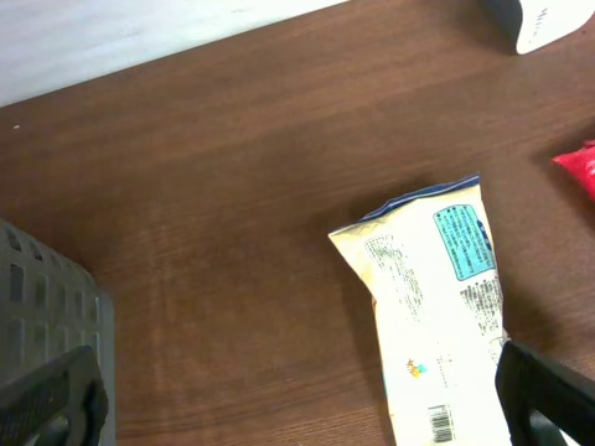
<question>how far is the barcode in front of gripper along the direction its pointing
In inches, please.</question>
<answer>About 5.5 inches</answer>
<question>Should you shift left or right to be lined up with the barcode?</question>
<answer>Right</answer>
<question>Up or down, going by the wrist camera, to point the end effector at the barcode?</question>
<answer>Down</answer>
